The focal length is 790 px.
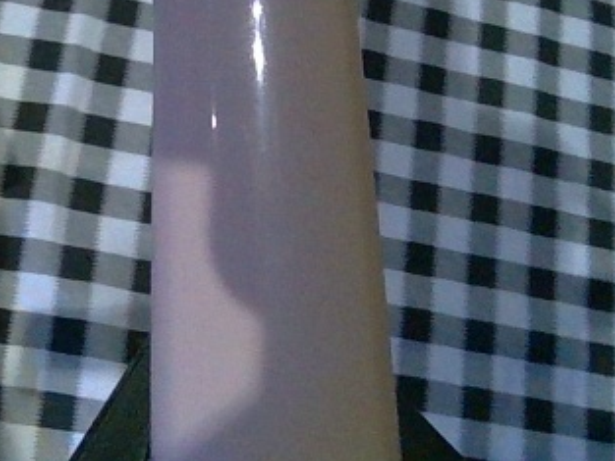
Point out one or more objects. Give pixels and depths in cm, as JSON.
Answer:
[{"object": "brush", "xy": [258, 155], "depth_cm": 7.8}]

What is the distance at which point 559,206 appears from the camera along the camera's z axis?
0.30 metres

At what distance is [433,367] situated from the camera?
272 millimetres

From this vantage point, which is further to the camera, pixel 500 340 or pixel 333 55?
pixel 500 340

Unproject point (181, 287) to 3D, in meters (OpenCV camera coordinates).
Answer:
(-0.012, 0.006, 0.076)

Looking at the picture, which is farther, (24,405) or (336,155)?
(24,405)

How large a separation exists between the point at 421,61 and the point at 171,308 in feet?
0.77

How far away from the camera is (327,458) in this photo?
2.82 inches

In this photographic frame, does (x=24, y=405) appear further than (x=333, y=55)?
Yes

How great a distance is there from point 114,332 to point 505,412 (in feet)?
0.43

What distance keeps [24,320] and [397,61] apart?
160 mm

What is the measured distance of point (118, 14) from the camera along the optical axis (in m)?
0.26

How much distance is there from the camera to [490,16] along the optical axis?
0.31 metres

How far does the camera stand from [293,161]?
7.8 cm

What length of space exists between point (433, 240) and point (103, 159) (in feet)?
0.38

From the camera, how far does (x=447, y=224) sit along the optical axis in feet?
0.93

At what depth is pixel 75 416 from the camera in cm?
23.3

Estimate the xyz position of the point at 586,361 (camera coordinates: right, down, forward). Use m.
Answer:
(0.094, 0.045, 0.291)
